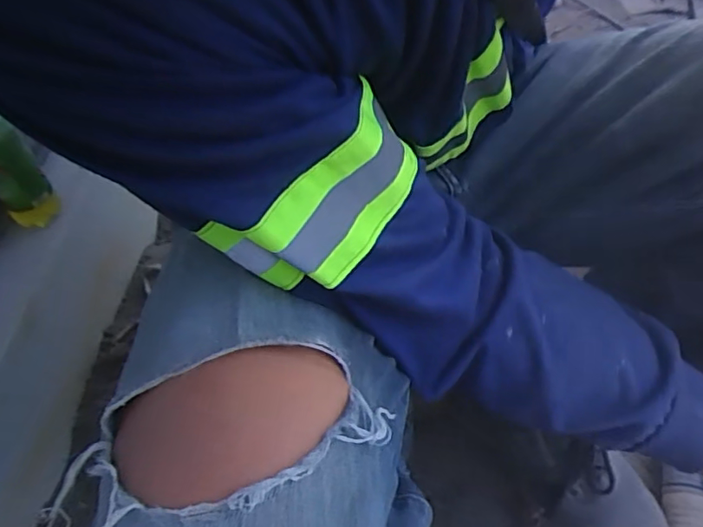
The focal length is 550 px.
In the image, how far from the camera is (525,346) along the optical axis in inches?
12.57

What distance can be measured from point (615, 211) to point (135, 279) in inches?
27.59

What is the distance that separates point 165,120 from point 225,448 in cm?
11.9

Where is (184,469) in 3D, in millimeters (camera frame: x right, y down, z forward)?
(-61, 75, 201)

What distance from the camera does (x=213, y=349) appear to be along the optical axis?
0.231 m

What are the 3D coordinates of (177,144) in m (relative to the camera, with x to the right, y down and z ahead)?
(-0.063, -0.043, 0.199)

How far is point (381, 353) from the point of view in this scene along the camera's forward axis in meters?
0.298

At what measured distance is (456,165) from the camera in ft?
1.274

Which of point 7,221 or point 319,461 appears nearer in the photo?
point 319,461

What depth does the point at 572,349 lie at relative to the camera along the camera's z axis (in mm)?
325

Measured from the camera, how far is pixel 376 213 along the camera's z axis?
0.861 ft

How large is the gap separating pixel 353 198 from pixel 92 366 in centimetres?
60.0

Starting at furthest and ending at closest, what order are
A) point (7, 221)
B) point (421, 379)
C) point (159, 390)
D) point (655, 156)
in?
point (7, 221) > point (655, 156) > point (421, 379) > point (159, 390)

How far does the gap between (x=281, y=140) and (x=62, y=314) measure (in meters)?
0.563

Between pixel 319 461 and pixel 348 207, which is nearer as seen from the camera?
pixel 319 461

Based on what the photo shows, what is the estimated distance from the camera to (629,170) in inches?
14.63

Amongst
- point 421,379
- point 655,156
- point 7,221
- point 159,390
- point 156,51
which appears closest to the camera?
point 156,51

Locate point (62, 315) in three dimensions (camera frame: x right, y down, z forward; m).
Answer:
(-0.348, 0.062, 0.666)

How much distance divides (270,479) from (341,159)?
0.132 m

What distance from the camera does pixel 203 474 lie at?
197mm

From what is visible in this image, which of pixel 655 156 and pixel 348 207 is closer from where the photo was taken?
pixel 348 207

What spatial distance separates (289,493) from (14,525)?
0.537m

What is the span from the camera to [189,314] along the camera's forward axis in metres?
0.261
